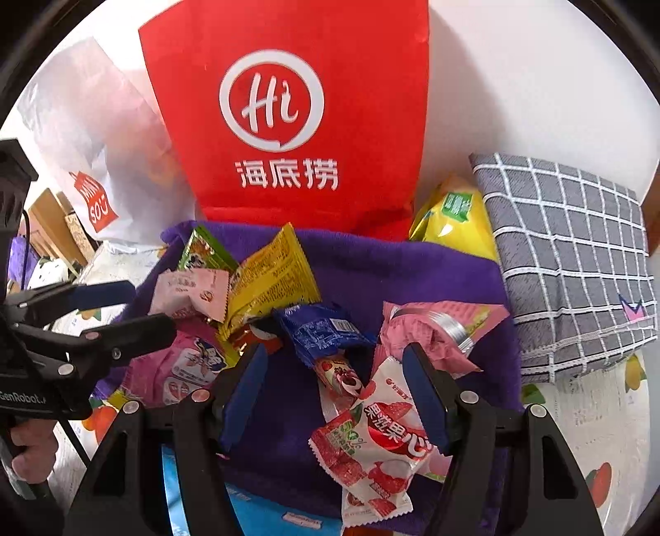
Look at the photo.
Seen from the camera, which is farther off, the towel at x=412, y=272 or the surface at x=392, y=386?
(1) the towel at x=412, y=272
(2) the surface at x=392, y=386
1
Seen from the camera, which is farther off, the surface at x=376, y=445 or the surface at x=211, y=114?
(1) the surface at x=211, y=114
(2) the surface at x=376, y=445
1
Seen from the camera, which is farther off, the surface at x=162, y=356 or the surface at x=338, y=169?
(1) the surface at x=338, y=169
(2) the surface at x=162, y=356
1
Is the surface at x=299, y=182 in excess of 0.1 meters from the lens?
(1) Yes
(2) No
1
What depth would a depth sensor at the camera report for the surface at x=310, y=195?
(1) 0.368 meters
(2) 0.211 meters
2
